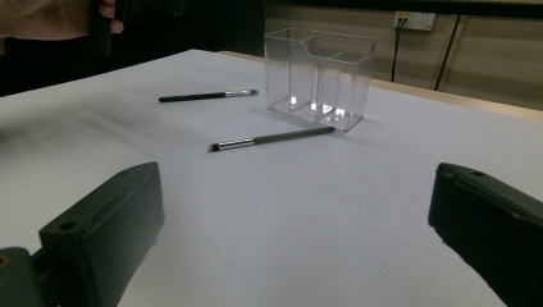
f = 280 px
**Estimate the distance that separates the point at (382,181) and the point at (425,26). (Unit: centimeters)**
132.5 cm

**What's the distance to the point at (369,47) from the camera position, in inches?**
12.8 in

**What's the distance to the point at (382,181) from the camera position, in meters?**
0.264 m

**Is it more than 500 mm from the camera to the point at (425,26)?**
yes

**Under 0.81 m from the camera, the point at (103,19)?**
yes

